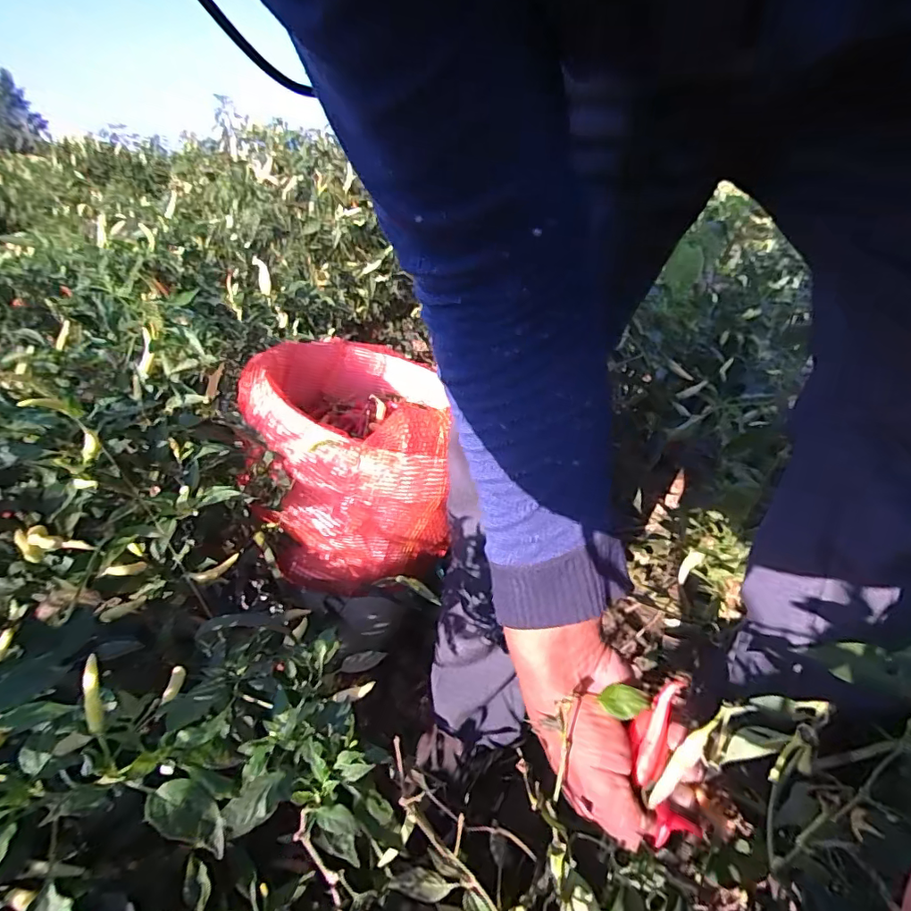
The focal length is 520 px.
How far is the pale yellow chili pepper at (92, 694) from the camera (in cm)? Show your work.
Edge pixels: (89, 655), (100, 733)
True size ≈ 3.7 cm
Apparent size = sqrt((100 - 89)^2 + (733 - 655)^2) = 79 px
Depth = focal length * true size / apparent size = 520 * 3.7 / 79 = 24.4 cm
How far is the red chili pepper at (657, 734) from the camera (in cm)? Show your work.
Edge pixels: (667, 680), (651, 785)
True size ≈ 6.7 cm
Apparent size = sqrt((667 - 651)^2 + (785 - 680)^2) = 106 px
Depth = focal length * true size / apparent size = 520 * 6.7 / 106 = 32.9 cm
